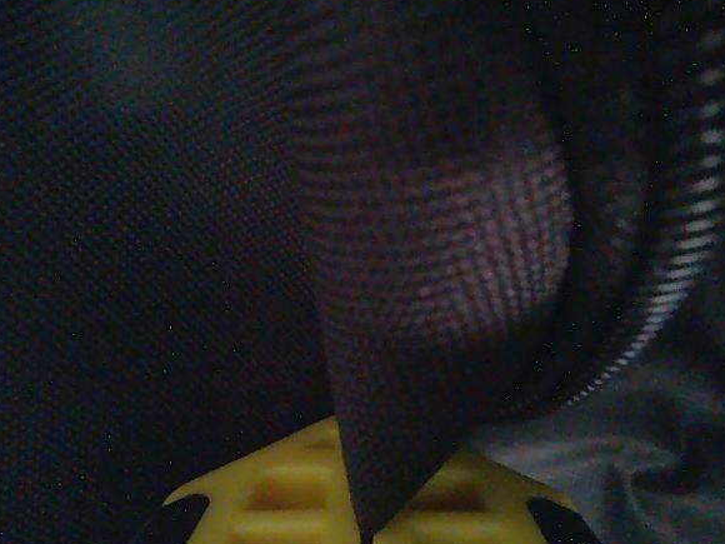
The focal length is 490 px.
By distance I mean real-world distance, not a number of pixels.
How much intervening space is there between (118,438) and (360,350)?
7.5 centimetres

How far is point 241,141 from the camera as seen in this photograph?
103 mm

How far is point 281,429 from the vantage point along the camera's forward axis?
0.369ft

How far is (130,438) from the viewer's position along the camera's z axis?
10.8 centimetres

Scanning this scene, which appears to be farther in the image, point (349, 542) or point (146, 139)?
point (146, 139)

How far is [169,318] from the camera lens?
106 mm

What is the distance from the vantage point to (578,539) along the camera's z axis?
0.056 metres

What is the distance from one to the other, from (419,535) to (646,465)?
10.0cm

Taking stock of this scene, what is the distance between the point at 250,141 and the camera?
10.3cm

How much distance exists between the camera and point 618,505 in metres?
0.130

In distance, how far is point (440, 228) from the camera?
5.5 centimetres

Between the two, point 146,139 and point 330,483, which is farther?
point 146,139

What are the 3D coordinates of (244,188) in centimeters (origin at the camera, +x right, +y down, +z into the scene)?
(-2.5, -1.8, 10.5)

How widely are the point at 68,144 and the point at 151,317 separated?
0.039m

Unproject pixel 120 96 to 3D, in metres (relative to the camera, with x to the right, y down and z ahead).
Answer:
(-0.049, -0.035, 0.098)
